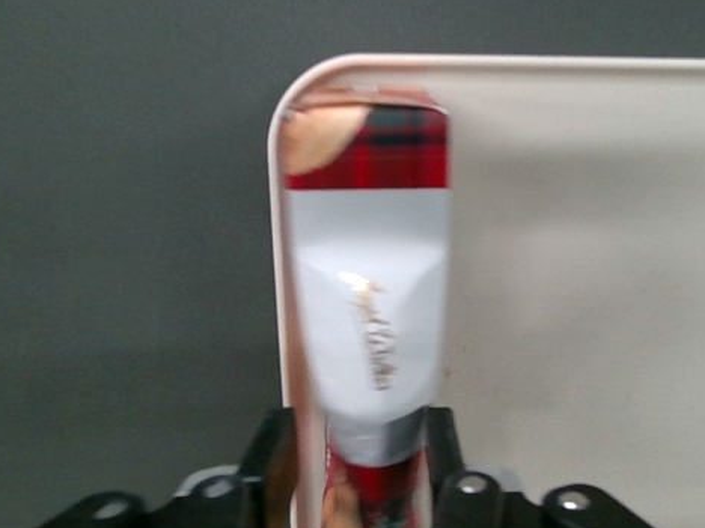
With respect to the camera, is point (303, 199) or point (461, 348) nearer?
point (303, 199)

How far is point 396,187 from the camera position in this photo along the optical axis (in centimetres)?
14.3

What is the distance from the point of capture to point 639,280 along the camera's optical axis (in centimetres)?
18.9

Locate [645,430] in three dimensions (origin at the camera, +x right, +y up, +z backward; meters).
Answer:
(0.107, -0.061, -0.207)

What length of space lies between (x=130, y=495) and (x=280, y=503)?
38mm

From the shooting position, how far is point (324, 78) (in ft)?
0.57

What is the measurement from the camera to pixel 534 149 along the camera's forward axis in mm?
177

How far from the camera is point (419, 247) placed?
0.486 feet

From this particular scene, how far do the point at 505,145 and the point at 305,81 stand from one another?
0.211 ft

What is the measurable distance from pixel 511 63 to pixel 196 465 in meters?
0.18

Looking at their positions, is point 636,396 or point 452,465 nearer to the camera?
point 452,465

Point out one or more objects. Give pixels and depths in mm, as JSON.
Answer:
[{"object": "cream tray", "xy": [663, 325], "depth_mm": 194}, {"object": "red cookie box", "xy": [368, 265], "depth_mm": 147}]

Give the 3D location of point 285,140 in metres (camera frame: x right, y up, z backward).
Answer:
(-0.016, 0.031, -0.146)

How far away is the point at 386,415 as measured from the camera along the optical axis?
156mm

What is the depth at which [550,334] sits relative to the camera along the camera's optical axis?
0.647ft

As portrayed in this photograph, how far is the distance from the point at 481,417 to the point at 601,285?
64mm

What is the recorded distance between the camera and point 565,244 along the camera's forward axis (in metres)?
0.19
